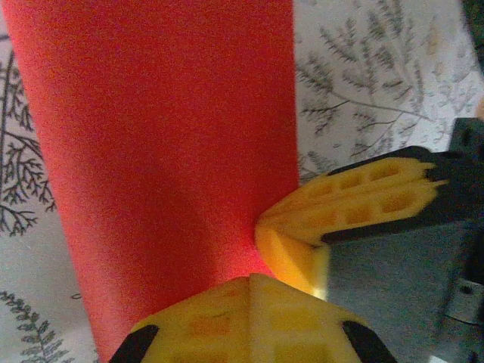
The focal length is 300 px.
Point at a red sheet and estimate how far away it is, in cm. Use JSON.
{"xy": [162, 100], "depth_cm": 8.3}
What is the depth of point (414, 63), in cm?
15.8
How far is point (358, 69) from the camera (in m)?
0.134
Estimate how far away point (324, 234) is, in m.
0.088
